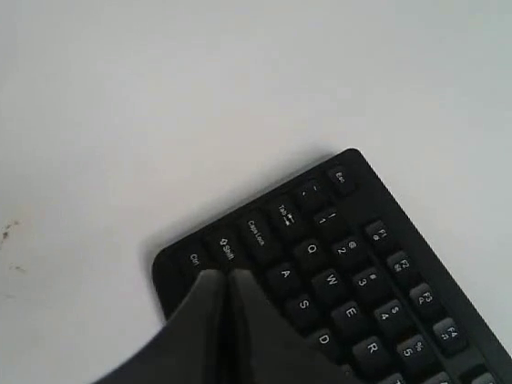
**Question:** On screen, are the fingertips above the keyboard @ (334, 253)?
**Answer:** Nope.

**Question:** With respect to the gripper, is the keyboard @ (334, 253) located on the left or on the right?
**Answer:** Confirmed: right.

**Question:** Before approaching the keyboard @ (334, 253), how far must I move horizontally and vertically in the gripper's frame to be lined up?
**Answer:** It's 0.061 m right and 0.037 m down.

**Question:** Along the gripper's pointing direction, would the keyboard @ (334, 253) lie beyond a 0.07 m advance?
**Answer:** Yep

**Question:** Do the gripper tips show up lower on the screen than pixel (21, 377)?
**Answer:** Nope.

